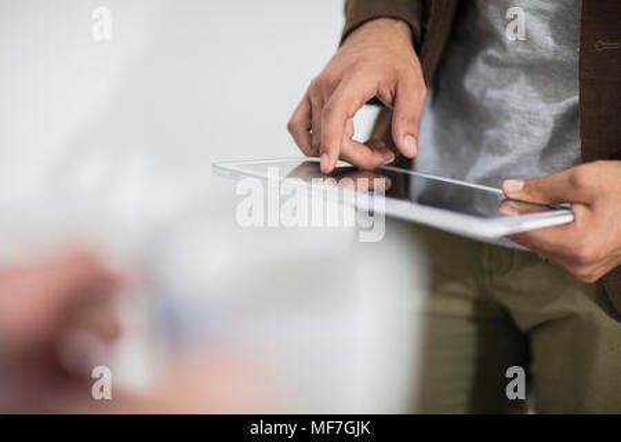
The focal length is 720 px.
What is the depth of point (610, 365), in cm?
56.2
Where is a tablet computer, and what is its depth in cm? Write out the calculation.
Pixel: (410, 196)
Edge pixels: (217, 163), (570, 221)
Size in the image = sqrt((570 - 217)**2 + (221 - 163)**2) = 358 px
Actual size ~ 25.2 cm
Distance from the camera = focal length * actual size / size in the image = 720 * 25.2 / 358 = 50.7 cm
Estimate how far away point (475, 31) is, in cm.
62.3
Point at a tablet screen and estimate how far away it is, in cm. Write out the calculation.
Pixel: (410, 187)
Edge pixels: (239, 165), (551, 209)
Size in the image = sqrt((551 - 239)**2 + (209 - 165)**2) = 315 px
Actual size ~ 23.2 cm
Distance from the camera = focal length * actual size / size in the image = 720 * 23.2 / 315 = 53.0 cm
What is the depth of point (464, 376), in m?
0.690
